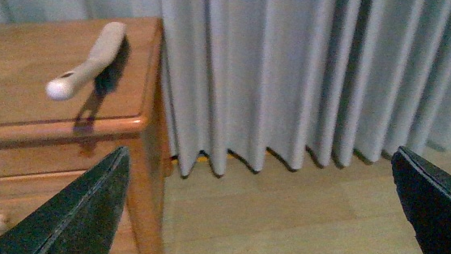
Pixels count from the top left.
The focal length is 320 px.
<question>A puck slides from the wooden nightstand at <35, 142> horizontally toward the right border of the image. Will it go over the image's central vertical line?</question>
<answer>yes</answer>
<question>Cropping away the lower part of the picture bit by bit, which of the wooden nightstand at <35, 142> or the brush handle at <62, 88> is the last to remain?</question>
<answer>the brush handle</answer>
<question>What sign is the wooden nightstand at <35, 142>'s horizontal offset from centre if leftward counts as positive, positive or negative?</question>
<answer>positive</answer>
